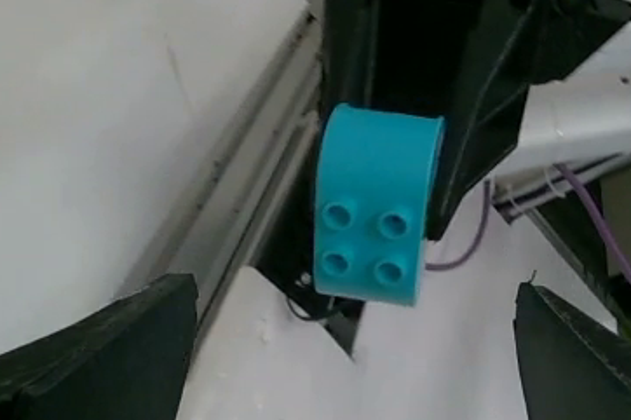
Question: How far do the fingertips need to slide left or right to match up with the teal lego at (375, 169) in inches?
Answer: 0.2 to the right

Question: From the fingertips, how far forward (along the gripper axis) is the teal lego at (375, 169) in inches?
Answer: 2.0

